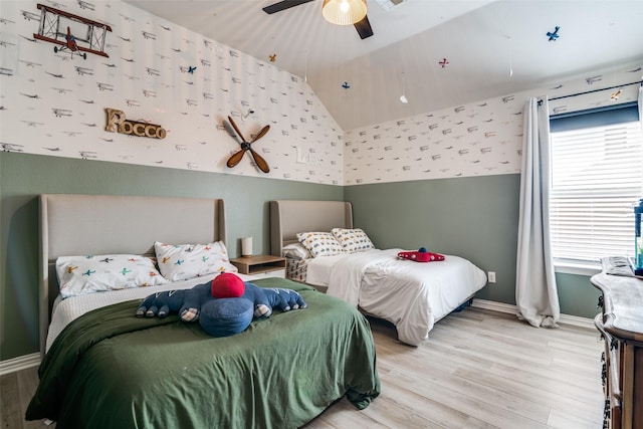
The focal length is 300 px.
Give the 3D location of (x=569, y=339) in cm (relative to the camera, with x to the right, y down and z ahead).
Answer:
(221, 111, 270)

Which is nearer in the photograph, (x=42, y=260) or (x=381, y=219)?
(x=42, y=260)

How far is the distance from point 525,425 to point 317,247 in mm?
2382

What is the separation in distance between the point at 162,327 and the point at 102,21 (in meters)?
2.58

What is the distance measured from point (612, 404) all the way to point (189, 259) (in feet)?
8.62

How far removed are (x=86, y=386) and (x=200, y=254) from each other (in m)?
1.60

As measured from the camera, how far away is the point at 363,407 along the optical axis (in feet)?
5.86

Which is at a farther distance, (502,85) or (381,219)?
(381,219)

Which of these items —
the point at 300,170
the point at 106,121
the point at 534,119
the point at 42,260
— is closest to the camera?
the point at 42,260

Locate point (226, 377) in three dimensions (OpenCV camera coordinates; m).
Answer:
(-0.39, 0.67, 1.25)

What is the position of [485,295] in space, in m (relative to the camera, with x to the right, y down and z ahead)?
(1.91, 0.95, 3.53)

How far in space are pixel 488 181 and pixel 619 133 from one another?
45.1 inches

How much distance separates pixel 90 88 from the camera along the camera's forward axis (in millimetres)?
2439

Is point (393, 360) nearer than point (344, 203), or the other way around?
point (393, 360)

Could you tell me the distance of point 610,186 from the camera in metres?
2.90

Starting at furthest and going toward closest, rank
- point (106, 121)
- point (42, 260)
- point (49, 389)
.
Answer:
point (106, 121) > point (42, 260) > point (49, 389)

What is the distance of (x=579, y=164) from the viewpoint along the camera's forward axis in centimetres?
306

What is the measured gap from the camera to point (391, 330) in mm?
2967

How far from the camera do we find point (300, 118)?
13.6ft

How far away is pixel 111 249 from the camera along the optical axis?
2.44m

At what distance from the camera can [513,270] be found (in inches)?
131

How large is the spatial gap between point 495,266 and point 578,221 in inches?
35.2

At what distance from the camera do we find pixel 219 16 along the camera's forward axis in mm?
2795
